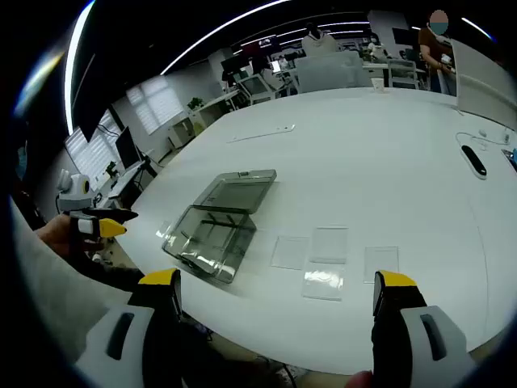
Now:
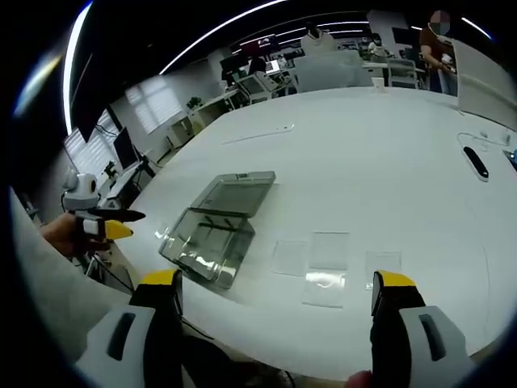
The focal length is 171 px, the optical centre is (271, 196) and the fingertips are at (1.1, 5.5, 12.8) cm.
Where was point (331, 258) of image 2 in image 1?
[331, 253]
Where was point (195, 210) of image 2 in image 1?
[198, 207]
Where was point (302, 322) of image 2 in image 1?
[302, 315]
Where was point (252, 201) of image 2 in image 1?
[253, 198]
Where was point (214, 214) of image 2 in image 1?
[216, 211]
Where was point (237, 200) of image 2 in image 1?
[239, 197]
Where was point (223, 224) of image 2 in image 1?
[225, 220]
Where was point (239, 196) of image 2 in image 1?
[241, 194]
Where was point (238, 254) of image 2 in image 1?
[240, 249]
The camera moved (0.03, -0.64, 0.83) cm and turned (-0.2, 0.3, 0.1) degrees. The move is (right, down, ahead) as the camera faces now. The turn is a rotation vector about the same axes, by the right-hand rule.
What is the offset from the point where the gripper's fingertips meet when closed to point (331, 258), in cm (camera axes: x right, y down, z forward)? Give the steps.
Same point in image 1: (331, 253)
Lens distortion: small
Without the rotation = (331, 253) rotated by (0.2, -0.3, -0.1) degrees = (330, 252)
Disparity in y = 252 − 258 = -6 px, too small to triangulate
Depth by eye ≈ 21.0 cm
Right of the camera ≈ 8.1 cm
Down from the camera ≈ 8.5 cm
Offset = (right, down, depth) − fingertips = (8.1, 8.5, 21.0) − (1.1, 5.5, 12.8) = (7.0, 3.0, 8.2) cm
Is that point where the fingertips would close? no
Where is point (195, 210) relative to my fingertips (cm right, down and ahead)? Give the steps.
Same point in image 1: (198, 207)
Lens distortion: small
Without the rotation = (198, 207) rotated by (0.2, -0.3, -0.1) degrees = (197, 207)
Disparity in y = 207 − 210 = -3 px, too small to triangulate
Depth by eye ≈ 32.2 cm
Right of the camera ≈ -15.5 cm
Down from the camera ≈ 2.9 cm
Offset = (right, down, depth) − fingertips = (-15.5, 2.9, 32.2) − (1.1, 5.5, 12.8) = (-16.6, -2.6, 19.4) cm
Is that point where the fingertips would close? no
